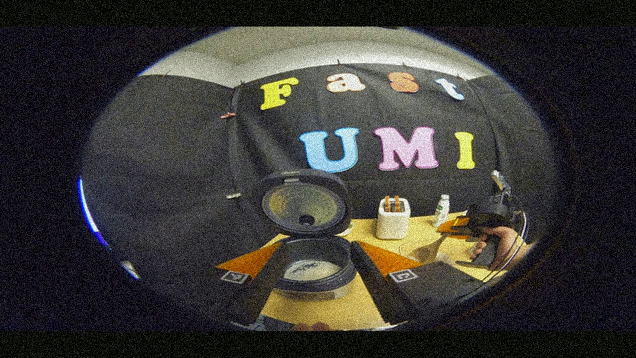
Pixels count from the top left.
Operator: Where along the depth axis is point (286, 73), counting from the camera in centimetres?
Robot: 85
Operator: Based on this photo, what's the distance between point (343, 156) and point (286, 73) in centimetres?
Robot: 79
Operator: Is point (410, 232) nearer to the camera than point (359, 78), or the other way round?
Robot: point (410, 232)
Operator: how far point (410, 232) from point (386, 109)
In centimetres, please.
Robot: 77
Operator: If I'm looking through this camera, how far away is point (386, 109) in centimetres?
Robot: 77
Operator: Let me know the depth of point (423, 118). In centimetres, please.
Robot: 73
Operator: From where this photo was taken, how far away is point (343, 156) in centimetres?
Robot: 89
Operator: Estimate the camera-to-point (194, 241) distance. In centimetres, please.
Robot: 69
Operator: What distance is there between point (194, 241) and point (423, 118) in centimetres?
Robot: 165
